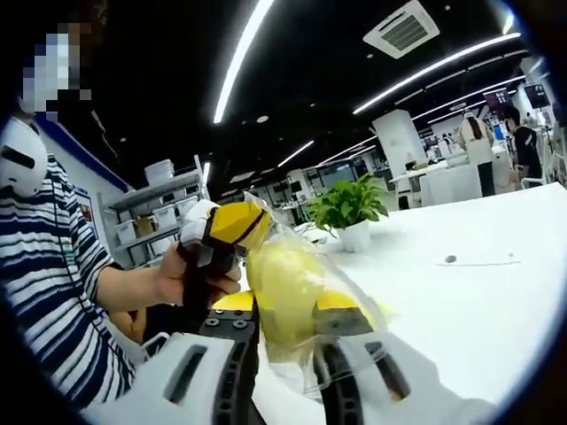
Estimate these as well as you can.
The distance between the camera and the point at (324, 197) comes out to 762 mm.
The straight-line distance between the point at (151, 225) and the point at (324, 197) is 2053 mm.
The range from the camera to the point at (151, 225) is 1799 mm.
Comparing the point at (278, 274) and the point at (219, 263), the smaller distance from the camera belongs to the point at (278, 274).
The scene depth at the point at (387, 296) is 389 mm.
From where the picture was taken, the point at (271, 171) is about 5309 mm away.
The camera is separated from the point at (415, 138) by 3760 mm.
